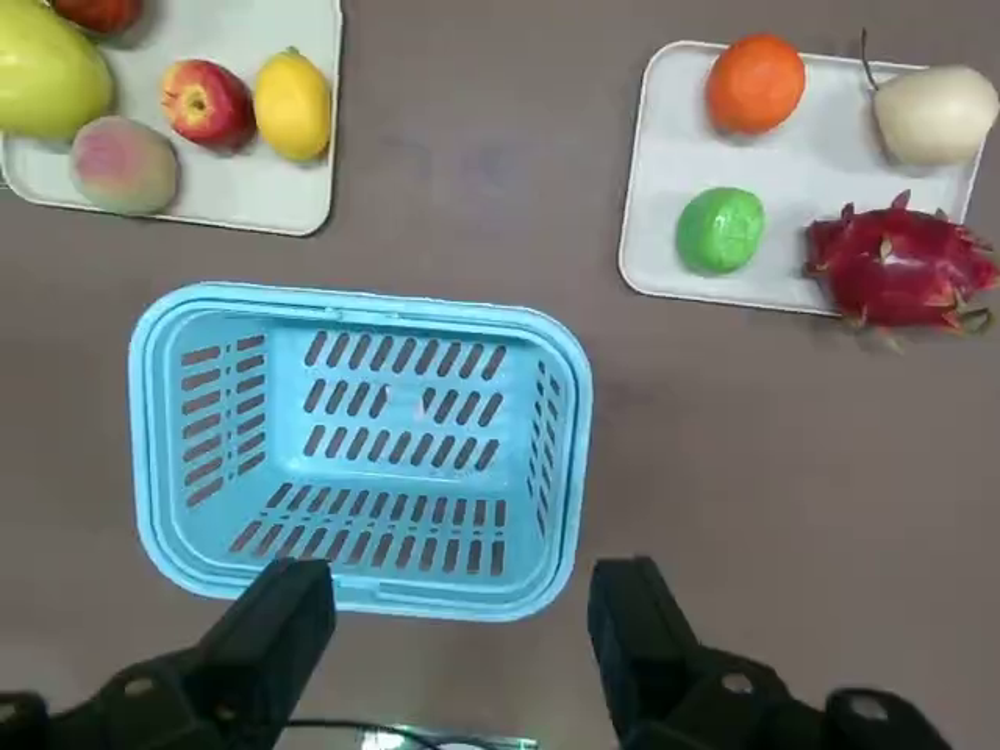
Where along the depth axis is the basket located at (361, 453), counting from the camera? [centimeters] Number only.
61.2
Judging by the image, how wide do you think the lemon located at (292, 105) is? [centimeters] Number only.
6.2
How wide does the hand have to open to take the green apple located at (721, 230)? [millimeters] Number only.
74
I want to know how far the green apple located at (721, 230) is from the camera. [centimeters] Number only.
49.2
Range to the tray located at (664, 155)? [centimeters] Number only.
54.2
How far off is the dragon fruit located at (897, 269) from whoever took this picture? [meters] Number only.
0.476
